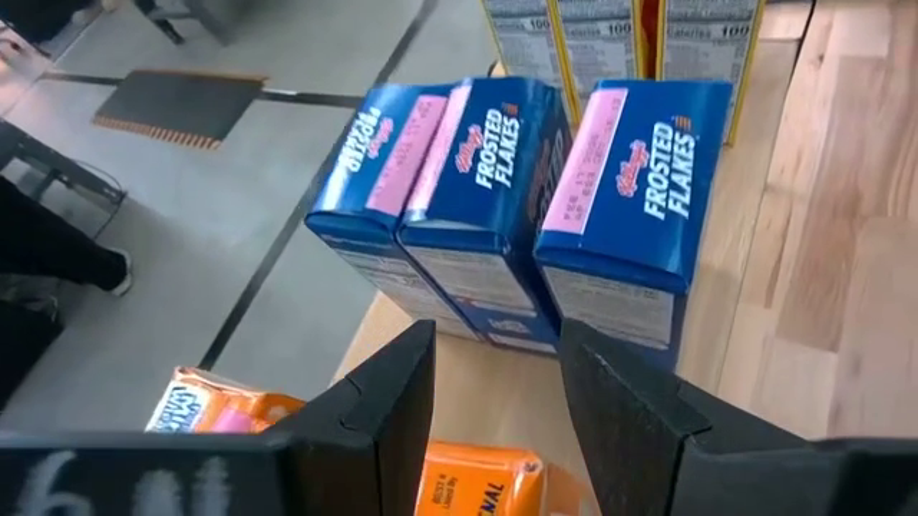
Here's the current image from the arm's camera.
Getting the TCP in line with the blue box at (355, 214) takes 5 cm to the left and 2 cm up.
The gripper's vertical error to the carton at (706, 29), expressed in its own frame, is 8 cm up.
The axial distance from the jaws to the carton at (706, 29) is 13 cm.
The orange cereal box at (208, 406) appears at a camera distance of 15 cm.
Looking down the gripper's axis, the fingertips are behind the blue box at (355, 214) by 6 cm.
To line the gripper up with the orange cereal box at (208, 406), it should move 9 cm to the left and 4 cm down.
